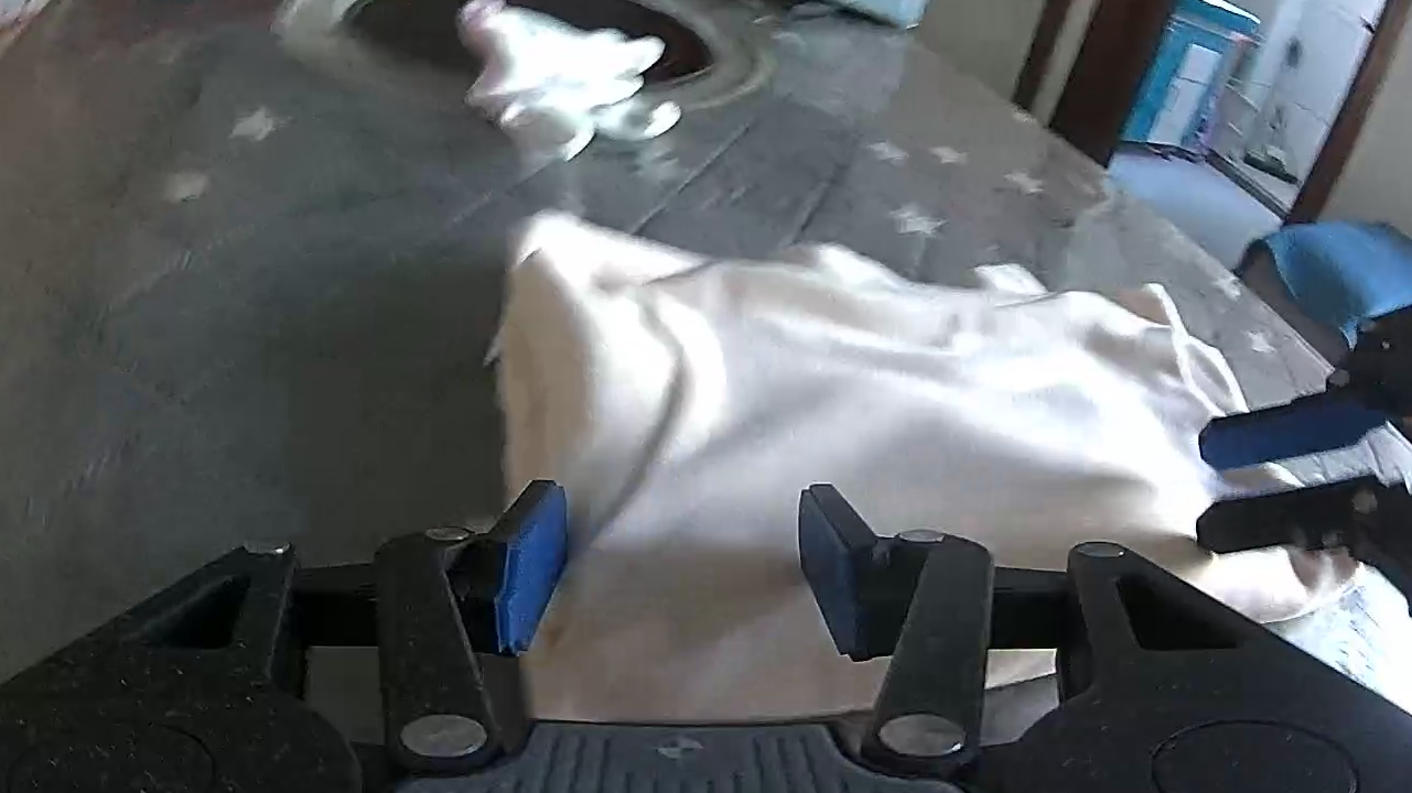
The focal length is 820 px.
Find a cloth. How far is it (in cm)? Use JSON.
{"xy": [552, 83], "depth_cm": 36.3}
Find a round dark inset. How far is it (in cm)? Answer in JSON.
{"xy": [405, 18], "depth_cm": 46.1}
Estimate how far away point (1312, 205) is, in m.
1.471
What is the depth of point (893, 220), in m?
0.361
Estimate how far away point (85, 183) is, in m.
0.259
